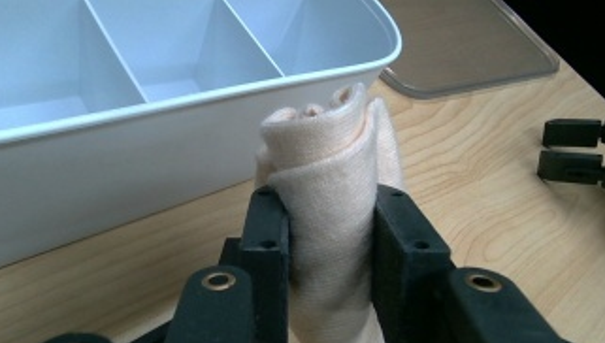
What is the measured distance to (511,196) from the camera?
301 mm

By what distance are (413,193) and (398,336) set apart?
18.9 centimetres

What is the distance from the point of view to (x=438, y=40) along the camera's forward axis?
400mm

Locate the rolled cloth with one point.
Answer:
[330, 185]

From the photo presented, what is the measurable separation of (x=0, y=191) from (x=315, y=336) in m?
0.088

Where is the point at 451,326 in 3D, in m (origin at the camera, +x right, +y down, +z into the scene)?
(0.024, 0.025, 0.066)

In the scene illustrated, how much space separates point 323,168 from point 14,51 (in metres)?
0.143

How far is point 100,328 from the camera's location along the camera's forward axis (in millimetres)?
142

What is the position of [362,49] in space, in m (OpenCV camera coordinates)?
(0.030, -0.061, 0.210)

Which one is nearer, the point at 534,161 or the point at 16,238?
the point at 16,238

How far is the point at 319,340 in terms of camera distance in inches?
3.66

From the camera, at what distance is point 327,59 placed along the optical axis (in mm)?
233

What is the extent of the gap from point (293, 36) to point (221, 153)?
0.375 feet

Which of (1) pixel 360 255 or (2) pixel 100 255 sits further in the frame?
(2) pixel 100 255

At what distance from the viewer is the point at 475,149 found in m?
0.319

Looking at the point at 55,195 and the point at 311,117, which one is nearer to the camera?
the point at 311,117

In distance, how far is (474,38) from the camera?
441 millimetres

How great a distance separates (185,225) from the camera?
7.07 inches
